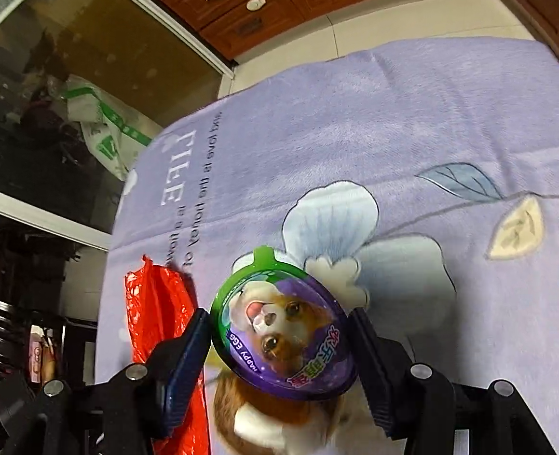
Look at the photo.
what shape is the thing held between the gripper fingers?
round, with a small tab on top

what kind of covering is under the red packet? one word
cloth

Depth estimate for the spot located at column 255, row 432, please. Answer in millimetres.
Roughly 154 mm

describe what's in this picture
A black two-fingered gripper holds a round purple and green item with a puppy picture over a purple floral cloth, with a crumpled red packet to the left.

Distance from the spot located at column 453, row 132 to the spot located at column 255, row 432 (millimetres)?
Roughly 243 mm

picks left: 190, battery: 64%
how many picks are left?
There are 190 picks left.

